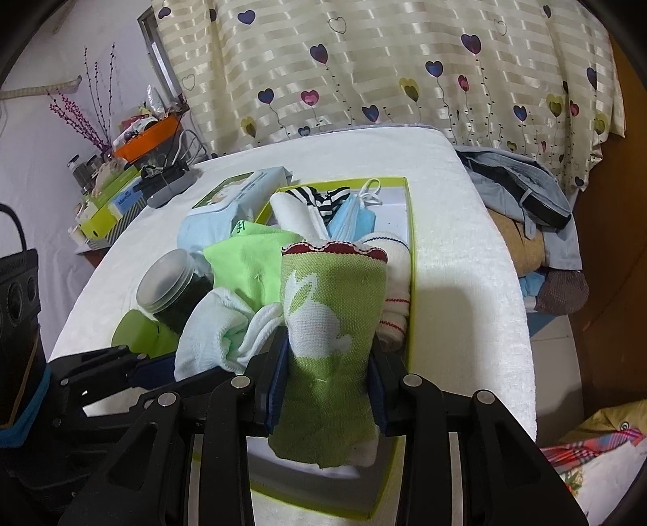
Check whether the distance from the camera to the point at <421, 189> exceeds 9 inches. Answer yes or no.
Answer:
Yes.
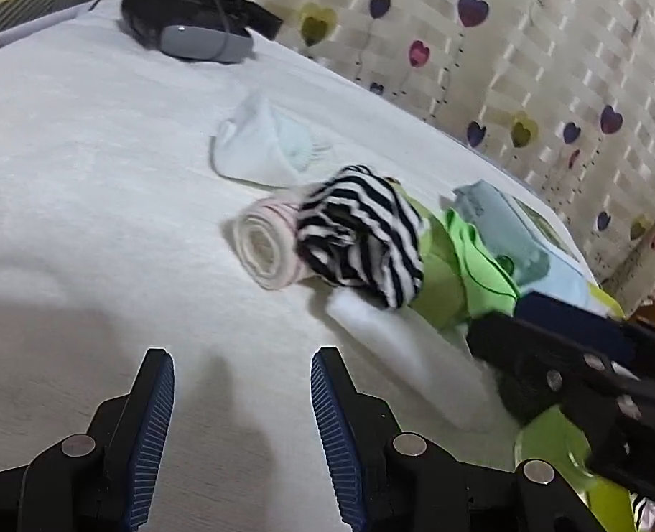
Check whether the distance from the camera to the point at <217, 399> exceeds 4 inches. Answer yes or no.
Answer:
Yes.
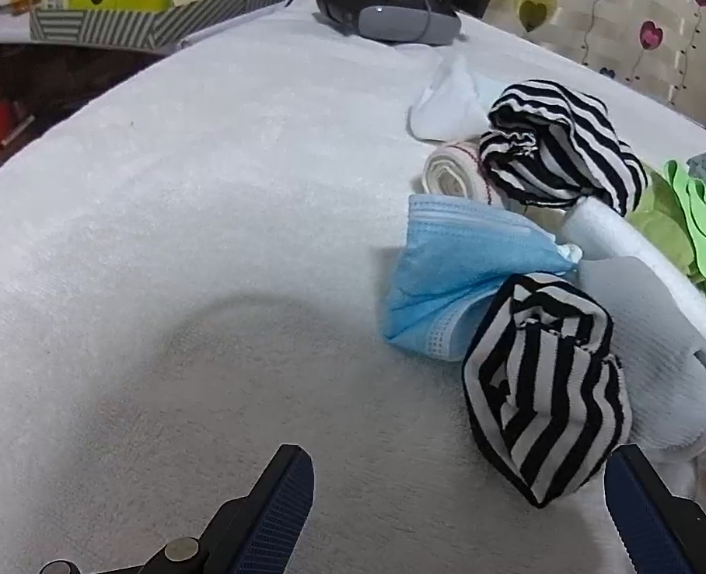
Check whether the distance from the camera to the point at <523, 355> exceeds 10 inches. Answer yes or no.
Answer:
No.
